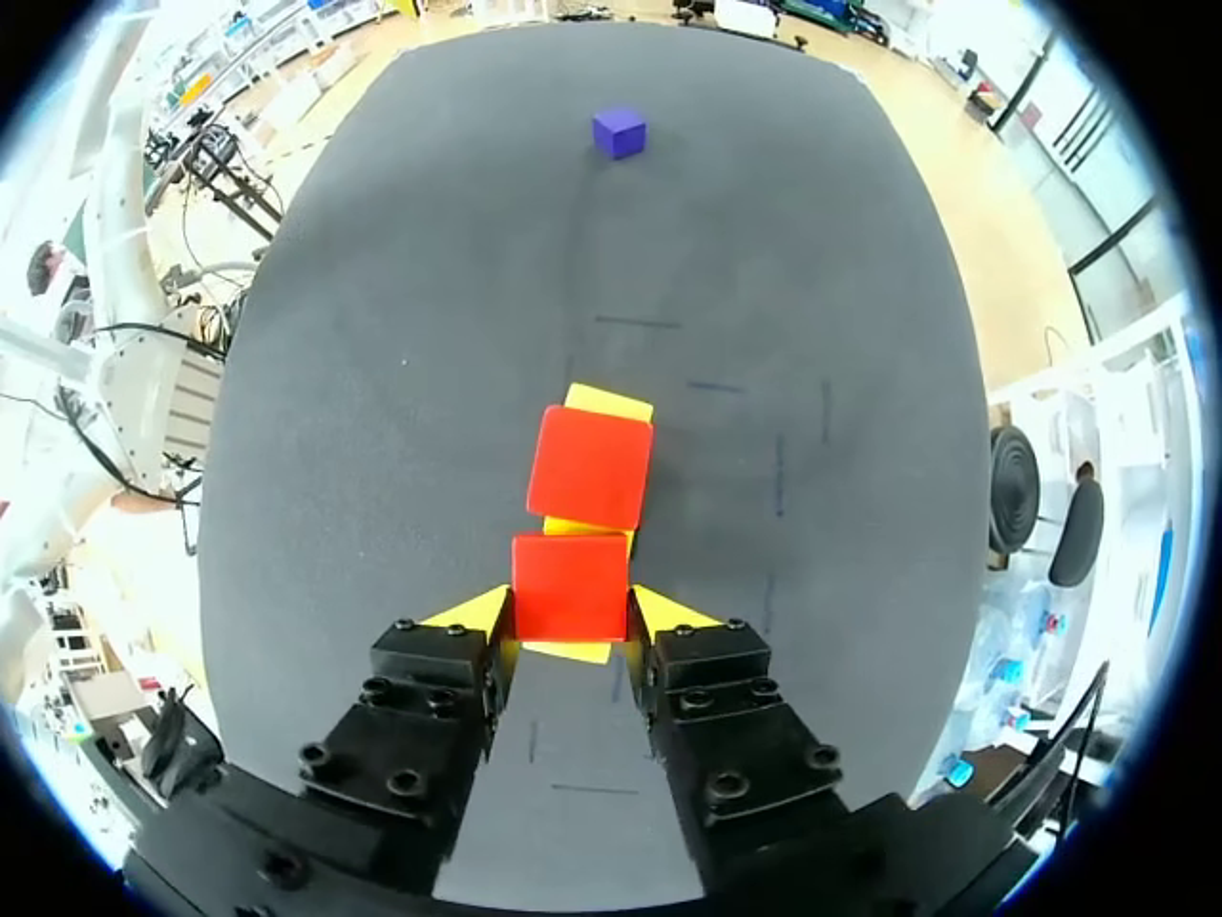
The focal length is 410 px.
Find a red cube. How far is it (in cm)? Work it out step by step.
Position in the image: (568, 587)
Endpoints: (512, 588), (629, 588)
Apparent size = 629 - 512 = 117 px
Actual size ≈ 3.0 cm
Depth = focal length · actual size / apparent size = 410 · 3.0 / 117 = 10.5 cm
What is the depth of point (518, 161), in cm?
26.7
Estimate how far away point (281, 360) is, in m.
0.26
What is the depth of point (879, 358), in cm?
21.9
